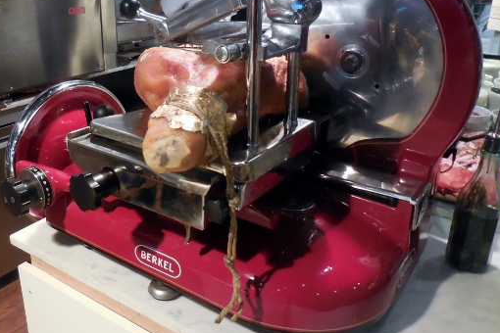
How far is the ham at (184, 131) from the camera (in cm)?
71.6
